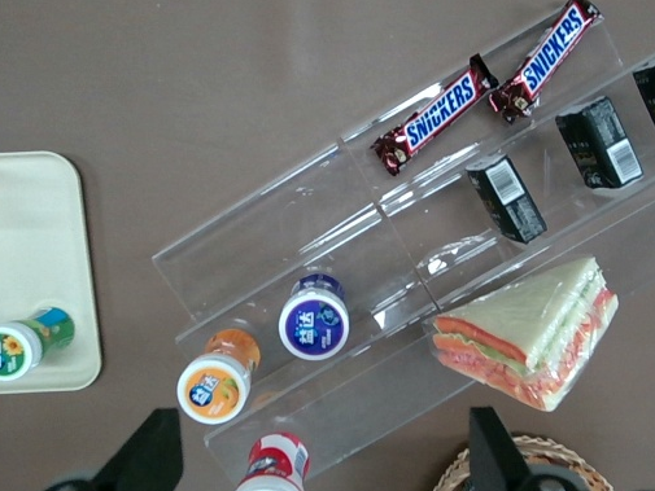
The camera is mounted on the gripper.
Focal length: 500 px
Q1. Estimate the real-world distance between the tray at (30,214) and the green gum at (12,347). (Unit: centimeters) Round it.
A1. 15 centimeters

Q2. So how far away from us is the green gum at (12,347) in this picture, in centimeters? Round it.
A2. 50 centimeters

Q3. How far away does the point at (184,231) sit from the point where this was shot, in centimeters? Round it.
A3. 56 centimeters

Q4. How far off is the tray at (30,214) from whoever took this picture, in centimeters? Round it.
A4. 56 centimeters

